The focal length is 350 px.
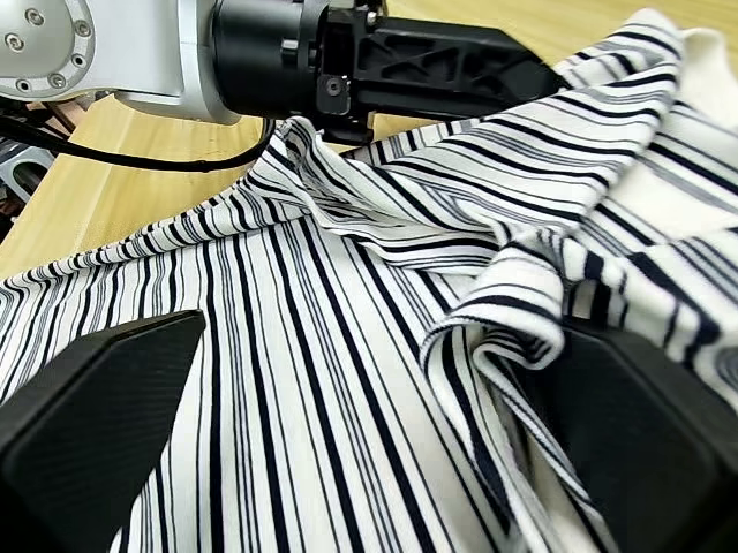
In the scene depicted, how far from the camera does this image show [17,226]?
0.323 metres

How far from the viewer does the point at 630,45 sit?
14.6 cm

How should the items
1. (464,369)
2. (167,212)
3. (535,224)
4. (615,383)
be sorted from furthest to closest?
1. (167,212)
2. (535,224)
3. (464,369)
4. (615,383)

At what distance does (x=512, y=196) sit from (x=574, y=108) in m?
0.046

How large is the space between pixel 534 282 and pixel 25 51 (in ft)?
0.688

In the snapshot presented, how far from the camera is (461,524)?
0.287 ft

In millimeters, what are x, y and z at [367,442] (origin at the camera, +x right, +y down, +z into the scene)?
(1, 45, 106)

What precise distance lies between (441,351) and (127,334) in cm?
6.8

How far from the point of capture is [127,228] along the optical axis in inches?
9.86

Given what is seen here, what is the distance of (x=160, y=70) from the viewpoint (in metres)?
0.148

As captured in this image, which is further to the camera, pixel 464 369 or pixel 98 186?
pixel 98 186

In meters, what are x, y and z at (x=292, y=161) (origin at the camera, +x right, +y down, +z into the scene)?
(-0.032, -0.058, 0.152)

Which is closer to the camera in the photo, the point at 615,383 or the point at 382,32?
the point at 615,383

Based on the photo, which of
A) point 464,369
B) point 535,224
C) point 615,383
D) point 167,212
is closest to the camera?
point 615,383

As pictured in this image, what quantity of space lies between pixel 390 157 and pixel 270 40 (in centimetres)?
6.8

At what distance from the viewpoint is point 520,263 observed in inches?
3.22

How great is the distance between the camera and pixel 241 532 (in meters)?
0.102

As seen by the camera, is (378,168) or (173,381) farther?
(378,168)

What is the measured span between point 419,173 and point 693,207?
0.093m

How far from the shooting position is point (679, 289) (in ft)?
0.285

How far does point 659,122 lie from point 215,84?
0.181 metres

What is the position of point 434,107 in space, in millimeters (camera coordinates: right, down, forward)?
(29, -80, 148)

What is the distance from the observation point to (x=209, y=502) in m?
0.110
